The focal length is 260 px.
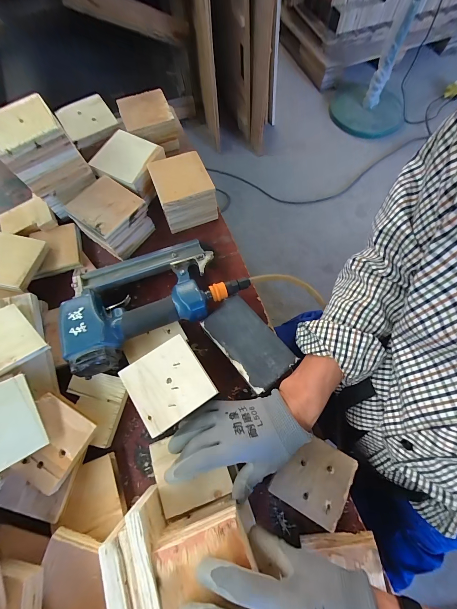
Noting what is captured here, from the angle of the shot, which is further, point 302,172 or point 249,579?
point 302,172

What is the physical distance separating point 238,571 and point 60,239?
1.664 ft

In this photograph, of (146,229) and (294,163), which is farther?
(294,163)

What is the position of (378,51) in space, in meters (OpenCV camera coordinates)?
(0.856, -1.444, 1.507)

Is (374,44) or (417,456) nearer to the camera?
(417,456)

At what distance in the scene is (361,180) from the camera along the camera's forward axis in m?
1.306

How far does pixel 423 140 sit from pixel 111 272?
1.836 metres

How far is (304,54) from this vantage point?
145.7 centimetres

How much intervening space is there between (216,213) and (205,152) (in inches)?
42.44

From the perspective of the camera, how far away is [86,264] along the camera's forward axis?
449 millimetres

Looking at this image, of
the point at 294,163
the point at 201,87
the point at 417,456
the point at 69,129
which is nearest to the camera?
the point at 417,456

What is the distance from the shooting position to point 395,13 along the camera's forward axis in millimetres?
1535

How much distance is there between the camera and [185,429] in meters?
0.343

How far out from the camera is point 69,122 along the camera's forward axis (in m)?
0.451

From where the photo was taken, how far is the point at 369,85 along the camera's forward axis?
1.484 metres

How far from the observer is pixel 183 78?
1.355 m

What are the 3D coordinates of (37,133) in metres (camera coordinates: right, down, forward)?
(-0.257, -0.231, 0.356)

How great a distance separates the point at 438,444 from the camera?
25.2 centimetres

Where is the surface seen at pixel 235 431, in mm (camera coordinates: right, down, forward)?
(8, 148, 308)

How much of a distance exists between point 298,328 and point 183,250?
0.222 m

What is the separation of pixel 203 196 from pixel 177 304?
183mm

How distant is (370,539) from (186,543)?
0.755 ft

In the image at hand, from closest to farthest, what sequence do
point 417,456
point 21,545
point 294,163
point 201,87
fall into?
point 417,456 < point 21,545 < point 201,87 < point 294,163
